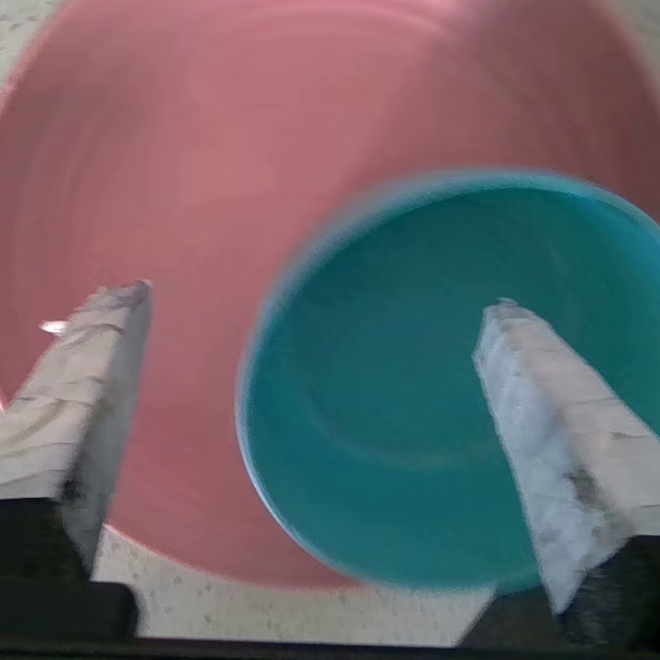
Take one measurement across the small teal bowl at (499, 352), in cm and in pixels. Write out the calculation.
Physical size: about 11.8 cm
Edges: (281, 526), (659, 226)
Apparent size = sqrt((659 - 281)^2 + (526 - 226)^2) = 483 px
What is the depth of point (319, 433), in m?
0.194
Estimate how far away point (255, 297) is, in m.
0.192
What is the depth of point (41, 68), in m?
0.149
